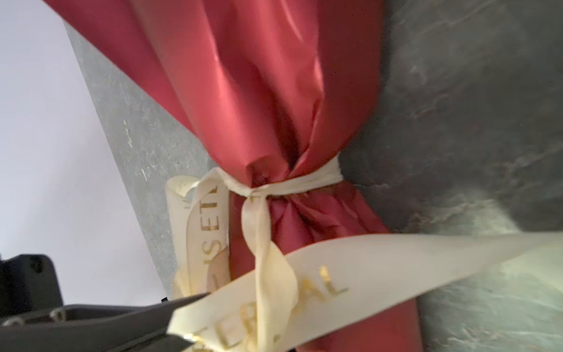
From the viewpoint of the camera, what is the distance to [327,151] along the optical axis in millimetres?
102

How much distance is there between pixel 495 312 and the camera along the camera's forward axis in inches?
4.52

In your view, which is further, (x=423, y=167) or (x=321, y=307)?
(x=423, y=167)

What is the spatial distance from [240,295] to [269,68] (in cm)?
6.2

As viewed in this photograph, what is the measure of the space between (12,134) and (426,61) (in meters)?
0.645

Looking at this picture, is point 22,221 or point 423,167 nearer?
point 423,167

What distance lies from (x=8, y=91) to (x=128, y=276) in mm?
365

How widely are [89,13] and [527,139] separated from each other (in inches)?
5.22

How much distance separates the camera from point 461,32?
100 mm

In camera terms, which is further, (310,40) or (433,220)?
(433,220)

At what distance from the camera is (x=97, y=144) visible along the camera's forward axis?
579 mm

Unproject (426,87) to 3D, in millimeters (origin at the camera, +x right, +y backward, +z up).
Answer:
(48, -112, 27)

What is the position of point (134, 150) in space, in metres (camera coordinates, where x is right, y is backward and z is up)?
(-0.203, -0.425, 0.032)

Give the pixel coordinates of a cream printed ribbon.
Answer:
[388,270]

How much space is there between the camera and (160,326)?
9.3 cm

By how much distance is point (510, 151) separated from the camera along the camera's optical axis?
3.88 inches

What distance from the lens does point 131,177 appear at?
0.489 m

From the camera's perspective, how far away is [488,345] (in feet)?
0.393
